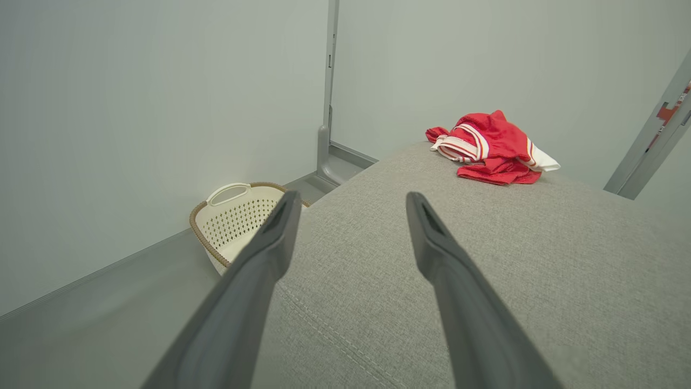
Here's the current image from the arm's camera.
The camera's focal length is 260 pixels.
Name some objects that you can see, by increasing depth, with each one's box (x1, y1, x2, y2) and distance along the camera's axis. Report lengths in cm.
red and white cloth: [426, 110, 560, 185]; 42.6 cm
white plastic laundry basket: [189, 182, 286, 274]; 69.1 cm

